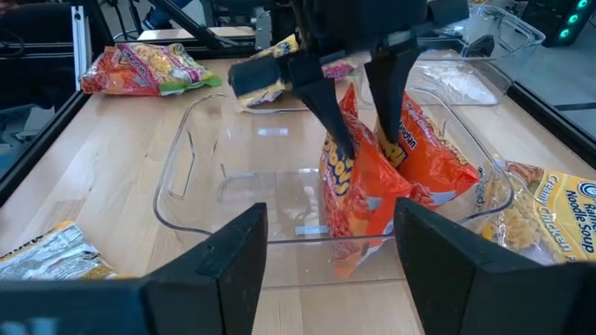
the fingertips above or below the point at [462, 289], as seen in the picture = above
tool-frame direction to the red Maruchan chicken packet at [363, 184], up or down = down
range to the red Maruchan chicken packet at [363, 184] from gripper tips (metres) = 0.130
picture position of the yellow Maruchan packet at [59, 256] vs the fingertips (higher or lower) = lower
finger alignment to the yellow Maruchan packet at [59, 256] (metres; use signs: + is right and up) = (-0.214, -0.105)
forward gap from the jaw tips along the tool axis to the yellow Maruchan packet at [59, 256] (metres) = 0.114
